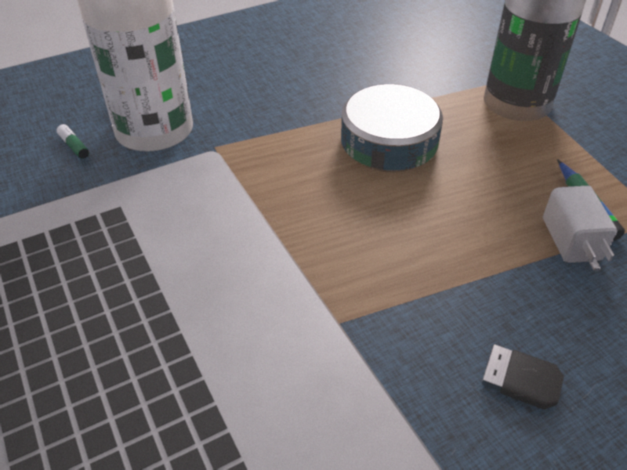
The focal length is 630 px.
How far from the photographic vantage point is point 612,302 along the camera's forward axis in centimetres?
42.9

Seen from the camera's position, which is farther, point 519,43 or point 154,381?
point 519,43

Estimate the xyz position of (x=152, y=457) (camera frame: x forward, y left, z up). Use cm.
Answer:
(34.0, 8.7, -12.0)

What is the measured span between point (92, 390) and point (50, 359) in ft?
0.13

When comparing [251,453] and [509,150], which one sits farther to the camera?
[509,150]

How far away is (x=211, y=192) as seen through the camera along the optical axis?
0.49m

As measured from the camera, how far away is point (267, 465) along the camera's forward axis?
0.34 meters

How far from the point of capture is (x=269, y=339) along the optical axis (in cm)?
39.4

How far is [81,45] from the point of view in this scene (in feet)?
8.31

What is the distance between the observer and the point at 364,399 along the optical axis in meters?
0.36

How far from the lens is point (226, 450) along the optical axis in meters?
0.34

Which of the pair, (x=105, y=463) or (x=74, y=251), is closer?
(x=105, y=463)

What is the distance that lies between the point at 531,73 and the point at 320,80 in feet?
0.65

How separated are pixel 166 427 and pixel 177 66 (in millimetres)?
296

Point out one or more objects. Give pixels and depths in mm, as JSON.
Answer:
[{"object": "plug", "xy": [523, 377], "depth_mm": 377}, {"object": "can", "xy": [391, 128], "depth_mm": 510}, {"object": "battery", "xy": [73, 142], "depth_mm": 539}, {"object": "charger", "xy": [579, 225], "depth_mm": 434}]

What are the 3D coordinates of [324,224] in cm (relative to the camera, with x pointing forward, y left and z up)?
(48.2, -0.9, 0.8)

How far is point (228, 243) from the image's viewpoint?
45.2 centimetres

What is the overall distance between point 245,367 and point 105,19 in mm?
275
